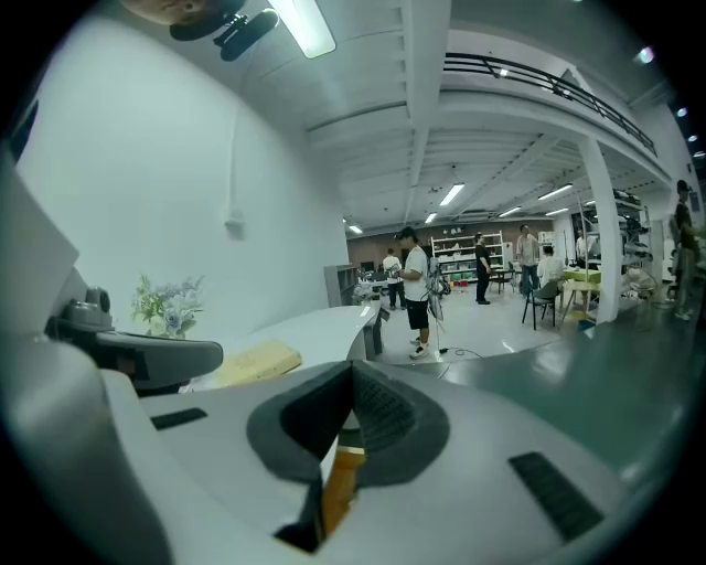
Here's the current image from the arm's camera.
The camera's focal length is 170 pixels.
Question: Find the distance between the surface at x=440, y=220 and the camera. Use a full sentence.
Answer: From the viewpoint of this photo, the surface at x=440, y=220 is 4.41 m away.

Question: Can you tell how far the surface at x=303, y=199 is from the camera? Use a full sentence.
Answer: From the lens, the surface at x=303, y=199 is about 1.37 m away.

Question: Is the surface at x=296, y=242 set back farther from the camera than the surface at x=215, y=166?
Answer: Yes

Question: Work out how far the surface at x=469, y=327 is from the camera's viewpoint. Use a full sentence.
Answer: The distance from the camera to the surface at x=469, y=327 is 2.28 m.

Question: Where along the depth axis is the surface at x=464, y=276, counting from the camera? Use a full sentence.
Answer: The surface at x=464, y=276 lies at roughly 4.36 m from the camera.

Question: What distance is the surface at x=483, y=192 from the camera at? Use a full sentence.
Answer: The range from the camera to the surface at x=483, y=192 is 2.98 m.

